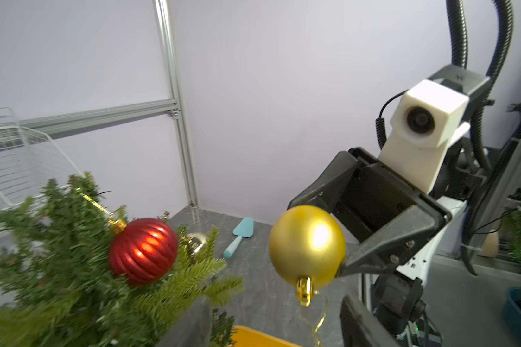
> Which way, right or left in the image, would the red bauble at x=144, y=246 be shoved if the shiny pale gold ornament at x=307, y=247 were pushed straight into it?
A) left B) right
A
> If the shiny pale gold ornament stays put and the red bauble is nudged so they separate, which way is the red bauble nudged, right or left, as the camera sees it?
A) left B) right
A
